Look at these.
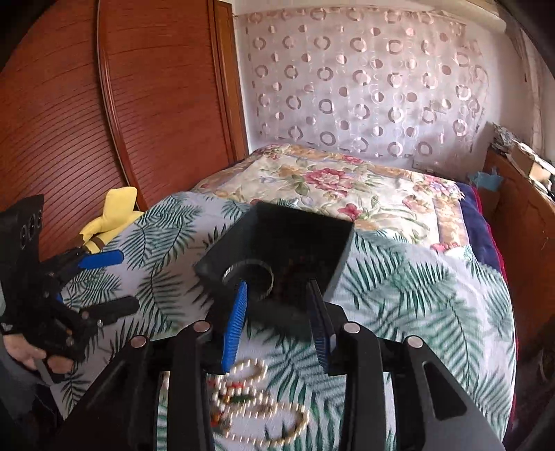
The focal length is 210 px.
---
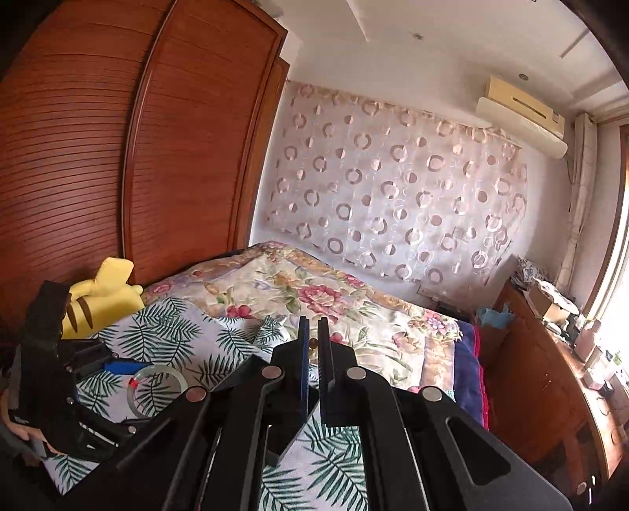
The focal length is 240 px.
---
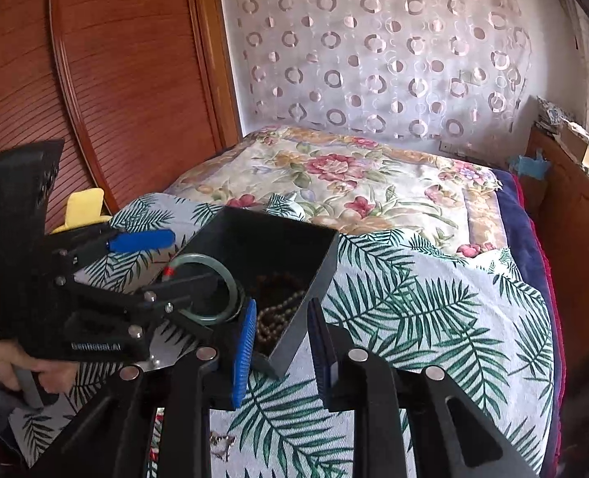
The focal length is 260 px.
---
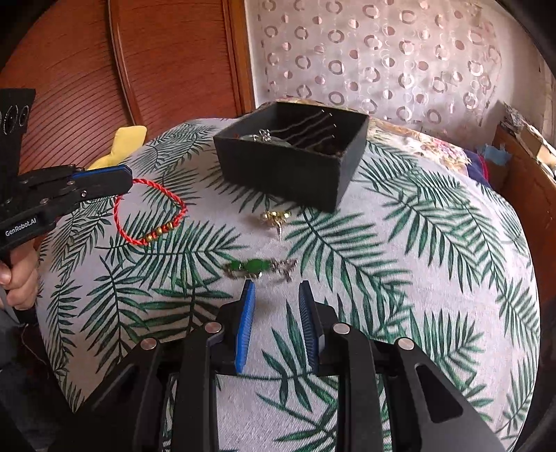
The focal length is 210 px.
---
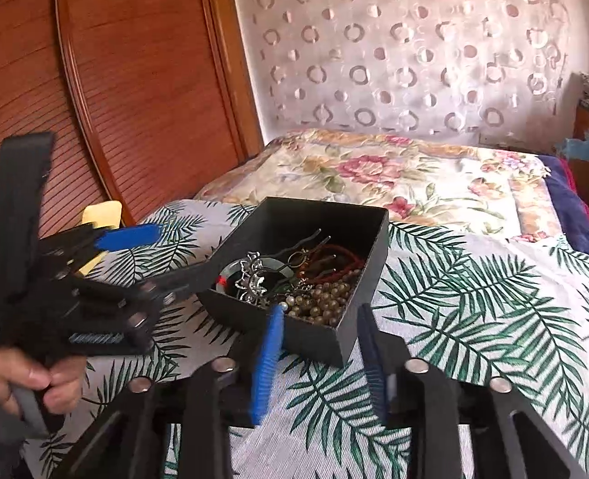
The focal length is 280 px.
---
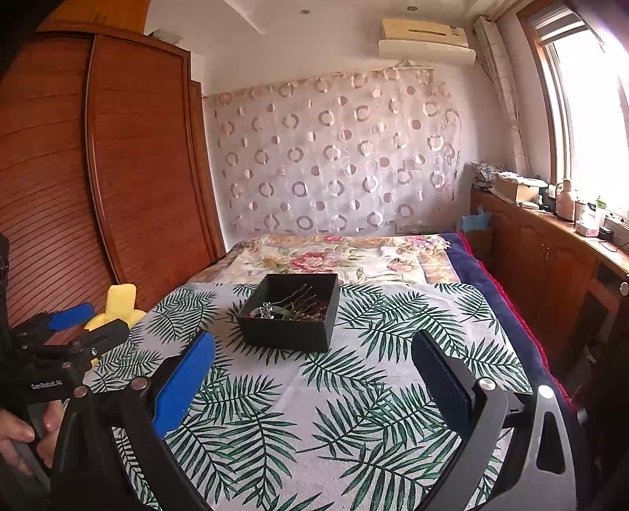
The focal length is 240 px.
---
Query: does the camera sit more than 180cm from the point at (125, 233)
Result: No.
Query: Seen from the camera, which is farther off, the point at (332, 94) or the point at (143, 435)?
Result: point at (332, 94)
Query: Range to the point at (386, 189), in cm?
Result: 200.0
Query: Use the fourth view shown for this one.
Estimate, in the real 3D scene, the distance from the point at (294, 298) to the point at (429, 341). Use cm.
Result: 10.1
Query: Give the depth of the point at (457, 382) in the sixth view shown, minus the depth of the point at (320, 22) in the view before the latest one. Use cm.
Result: -148.8
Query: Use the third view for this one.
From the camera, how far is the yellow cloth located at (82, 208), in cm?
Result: 48.7
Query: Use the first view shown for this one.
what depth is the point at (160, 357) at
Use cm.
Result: 6.1
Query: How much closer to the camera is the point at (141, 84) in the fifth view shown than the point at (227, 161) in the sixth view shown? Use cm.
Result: 132.1
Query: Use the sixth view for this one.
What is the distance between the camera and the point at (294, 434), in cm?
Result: 20.9
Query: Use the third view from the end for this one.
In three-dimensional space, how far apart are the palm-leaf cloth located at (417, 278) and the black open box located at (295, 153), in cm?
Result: 13.5
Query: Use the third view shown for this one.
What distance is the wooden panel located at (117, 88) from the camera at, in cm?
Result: 65.9
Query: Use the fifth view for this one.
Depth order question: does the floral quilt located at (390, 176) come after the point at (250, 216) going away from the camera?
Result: Yes.
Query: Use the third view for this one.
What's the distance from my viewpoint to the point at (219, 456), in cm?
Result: 13.1
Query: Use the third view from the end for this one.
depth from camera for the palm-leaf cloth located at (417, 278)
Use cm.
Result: 13.5
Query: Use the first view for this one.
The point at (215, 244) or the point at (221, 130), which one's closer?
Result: point at (215, 244)
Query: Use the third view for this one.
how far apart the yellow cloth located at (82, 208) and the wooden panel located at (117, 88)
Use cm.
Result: 53.2
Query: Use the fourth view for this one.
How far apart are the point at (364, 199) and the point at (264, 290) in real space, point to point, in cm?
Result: 12.9
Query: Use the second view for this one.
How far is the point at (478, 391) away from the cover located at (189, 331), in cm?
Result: 108.2
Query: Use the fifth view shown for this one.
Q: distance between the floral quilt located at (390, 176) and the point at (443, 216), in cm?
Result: 31.2
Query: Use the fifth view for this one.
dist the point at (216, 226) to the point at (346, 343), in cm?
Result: 26.3
